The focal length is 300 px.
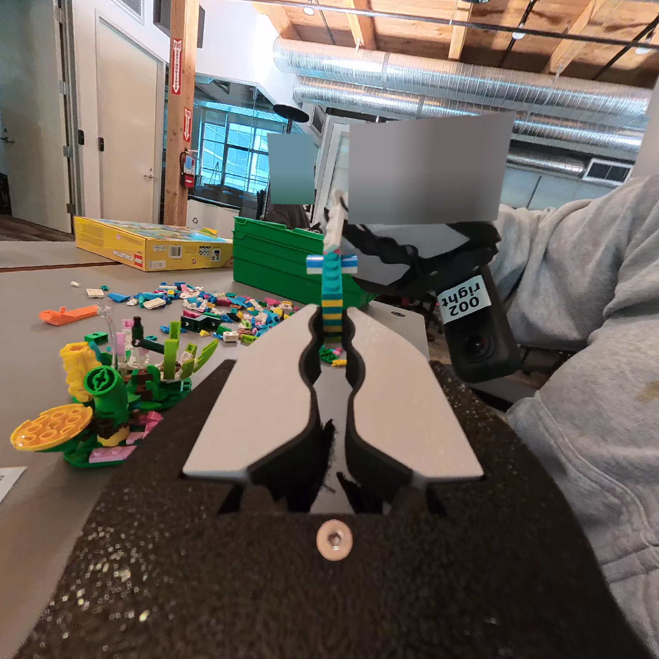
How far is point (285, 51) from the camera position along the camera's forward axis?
420.3 centimetres

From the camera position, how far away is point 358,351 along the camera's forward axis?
0.099 m

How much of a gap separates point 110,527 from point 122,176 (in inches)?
212.20

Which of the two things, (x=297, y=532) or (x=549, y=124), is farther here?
(x=549, y=124)

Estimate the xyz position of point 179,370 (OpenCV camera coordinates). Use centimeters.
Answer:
(-11.5, 3.2, 23.1)

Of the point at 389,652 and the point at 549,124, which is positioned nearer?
the point at 389,652

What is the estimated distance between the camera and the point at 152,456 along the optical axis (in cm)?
6.6

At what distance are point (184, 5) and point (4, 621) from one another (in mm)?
4327

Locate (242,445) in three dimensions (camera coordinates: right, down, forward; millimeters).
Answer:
(-20, 27, 69)

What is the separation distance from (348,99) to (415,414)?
5967 millimetres

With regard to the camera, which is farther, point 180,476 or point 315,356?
point 315,356

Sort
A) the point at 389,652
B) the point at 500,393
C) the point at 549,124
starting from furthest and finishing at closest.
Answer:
the point at 549,124
the point at 500,393
the point at 389,652

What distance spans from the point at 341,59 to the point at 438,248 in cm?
530.1

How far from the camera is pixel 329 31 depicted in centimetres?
429.0

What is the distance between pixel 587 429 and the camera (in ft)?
0.575

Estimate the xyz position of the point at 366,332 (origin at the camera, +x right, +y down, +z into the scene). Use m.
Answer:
(0.014, 0.001, 0.108)

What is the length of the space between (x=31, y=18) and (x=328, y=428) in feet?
17.403

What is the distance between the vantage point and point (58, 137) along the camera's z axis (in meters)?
3.456

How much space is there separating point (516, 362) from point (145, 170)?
18.352 ft

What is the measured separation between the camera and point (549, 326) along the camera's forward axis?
0.319m

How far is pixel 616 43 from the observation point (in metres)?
2.835

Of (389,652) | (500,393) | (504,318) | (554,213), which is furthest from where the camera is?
(500,393)

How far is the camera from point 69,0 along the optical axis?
10.062ft
